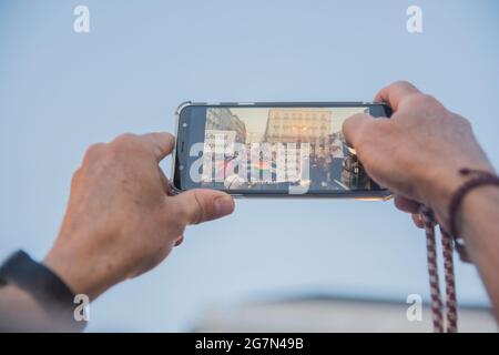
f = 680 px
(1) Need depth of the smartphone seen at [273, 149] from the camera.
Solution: 20.0 inches
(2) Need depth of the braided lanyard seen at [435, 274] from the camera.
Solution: 16.1 inches
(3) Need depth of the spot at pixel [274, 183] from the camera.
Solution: 19.6 inches
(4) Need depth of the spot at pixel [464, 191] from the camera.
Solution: 13.8 inches
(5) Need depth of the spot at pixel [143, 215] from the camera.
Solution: 16.9 inches
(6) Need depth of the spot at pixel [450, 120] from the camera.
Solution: 16.2 inches
